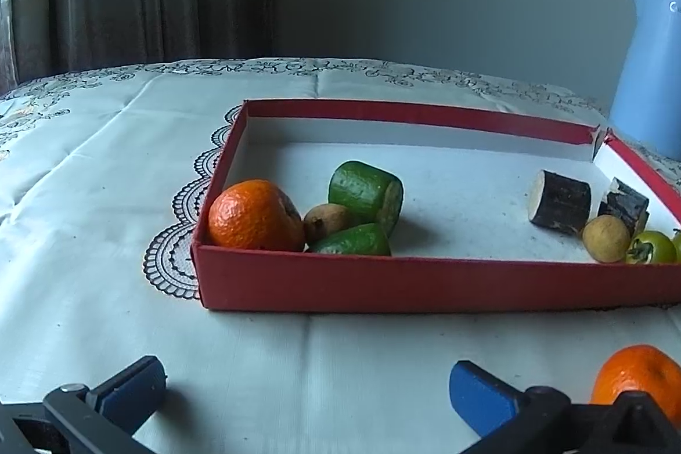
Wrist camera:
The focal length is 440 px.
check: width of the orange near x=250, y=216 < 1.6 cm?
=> No.
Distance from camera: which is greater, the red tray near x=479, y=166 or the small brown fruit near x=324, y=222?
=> The red tray.
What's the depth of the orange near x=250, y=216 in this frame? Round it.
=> About 17 cm.
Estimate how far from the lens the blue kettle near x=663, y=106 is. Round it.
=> About 39 cm.
